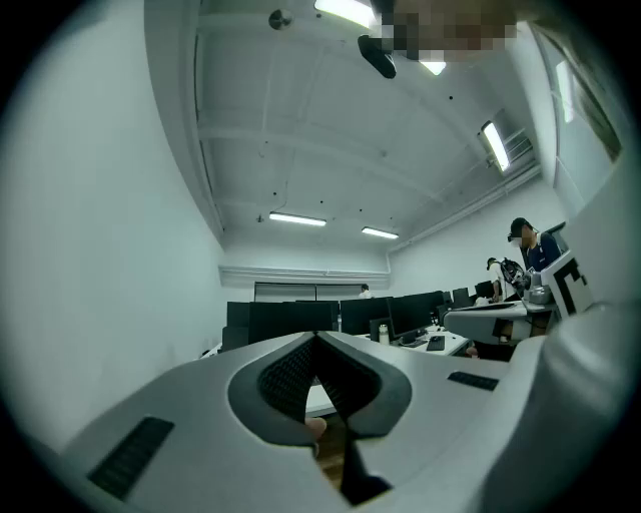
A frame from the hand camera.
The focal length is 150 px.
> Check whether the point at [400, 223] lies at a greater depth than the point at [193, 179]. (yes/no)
yes
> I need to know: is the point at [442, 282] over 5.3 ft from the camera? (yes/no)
yes
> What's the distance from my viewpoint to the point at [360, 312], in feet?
5.0
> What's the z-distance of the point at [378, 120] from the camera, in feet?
5.7
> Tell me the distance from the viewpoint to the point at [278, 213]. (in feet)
9.4
